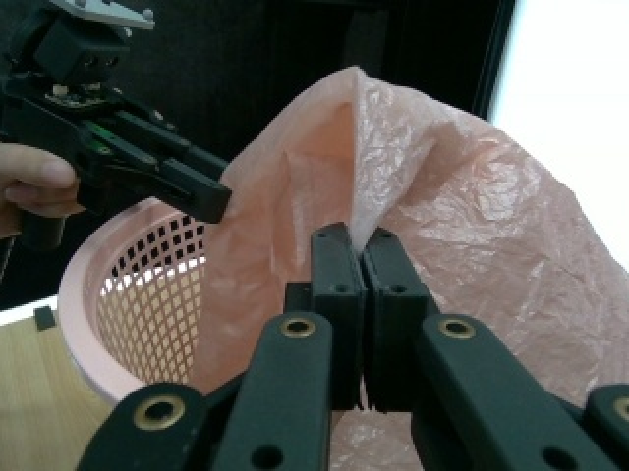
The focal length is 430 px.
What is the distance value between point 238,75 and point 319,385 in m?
1.38

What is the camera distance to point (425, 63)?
4.919ft

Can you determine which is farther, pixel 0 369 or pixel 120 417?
pixel 0 369

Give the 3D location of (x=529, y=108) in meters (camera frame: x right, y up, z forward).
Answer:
(0.859, 0.507, 1.698)

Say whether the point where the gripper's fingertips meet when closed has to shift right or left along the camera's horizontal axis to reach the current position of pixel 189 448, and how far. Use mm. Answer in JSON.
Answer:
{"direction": "left", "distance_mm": 23}

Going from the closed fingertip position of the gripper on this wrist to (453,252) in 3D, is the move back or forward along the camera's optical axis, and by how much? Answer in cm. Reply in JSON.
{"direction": "forward", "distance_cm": 3.3}

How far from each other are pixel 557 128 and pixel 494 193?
1.77m

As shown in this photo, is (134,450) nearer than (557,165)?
Yes

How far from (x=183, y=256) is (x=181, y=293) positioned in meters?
0.03

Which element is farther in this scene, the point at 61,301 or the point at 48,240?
the point at 48,240

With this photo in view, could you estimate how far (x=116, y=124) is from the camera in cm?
26.1

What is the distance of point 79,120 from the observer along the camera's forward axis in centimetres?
23.3

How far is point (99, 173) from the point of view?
234 mm

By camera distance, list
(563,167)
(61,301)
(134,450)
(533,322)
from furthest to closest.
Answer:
(563,167) → (61,301) → (533,322) → (134,450)

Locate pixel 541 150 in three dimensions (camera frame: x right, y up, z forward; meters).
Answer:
(0.911, 0.343, 1.707)

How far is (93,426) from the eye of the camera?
43.2 centimetres

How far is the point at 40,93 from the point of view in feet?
0.75

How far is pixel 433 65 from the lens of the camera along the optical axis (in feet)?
4.87

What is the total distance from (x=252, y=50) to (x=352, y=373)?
1.38 meters

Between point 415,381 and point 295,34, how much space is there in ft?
4.76

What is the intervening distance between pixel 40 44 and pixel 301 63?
129.7 centimetres

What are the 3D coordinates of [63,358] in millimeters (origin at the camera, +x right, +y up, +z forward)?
(-300, -147, 509)

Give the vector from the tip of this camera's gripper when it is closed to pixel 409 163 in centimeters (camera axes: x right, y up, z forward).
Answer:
(1.9, 2.7, 1.1)

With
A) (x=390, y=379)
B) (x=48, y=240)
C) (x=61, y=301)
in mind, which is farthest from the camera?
(x=48, y=240)

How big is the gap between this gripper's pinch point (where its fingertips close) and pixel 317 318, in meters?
0.04

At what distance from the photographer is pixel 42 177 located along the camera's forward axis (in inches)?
9.05

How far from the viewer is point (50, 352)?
516 millimetres
